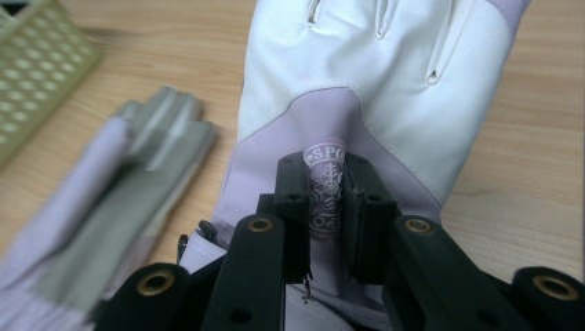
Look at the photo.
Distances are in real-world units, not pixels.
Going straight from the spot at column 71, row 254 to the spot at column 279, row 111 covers 0.179m.
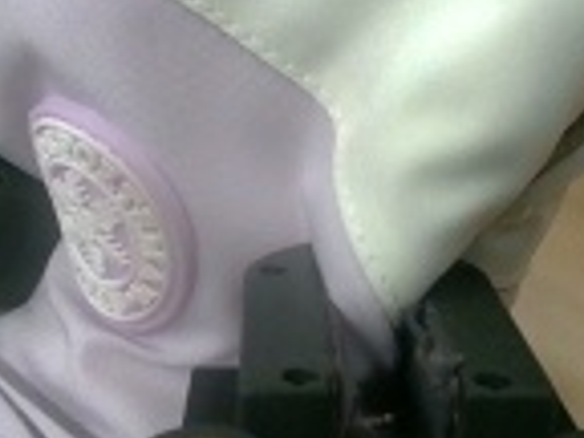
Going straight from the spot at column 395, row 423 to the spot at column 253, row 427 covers 0.026m.
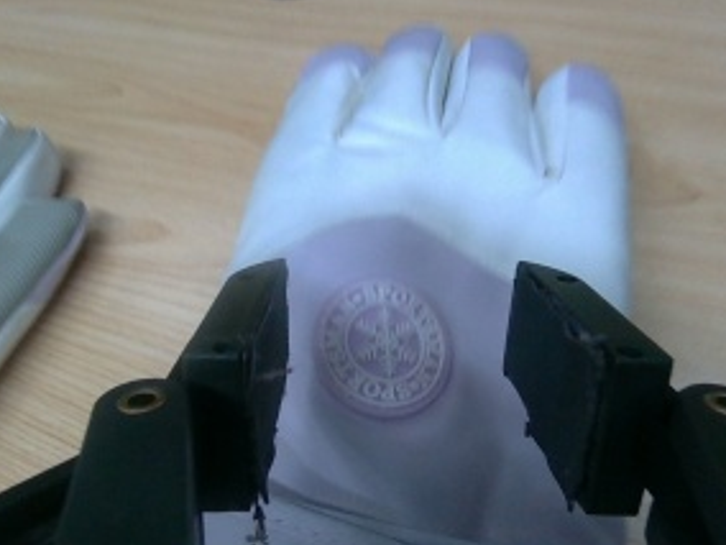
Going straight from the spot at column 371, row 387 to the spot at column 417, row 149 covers 0.071m.
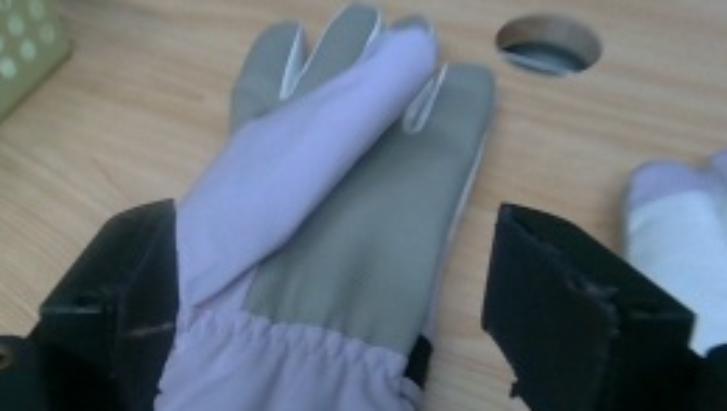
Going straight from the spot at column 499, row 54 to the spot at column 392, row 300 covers 0.169m.
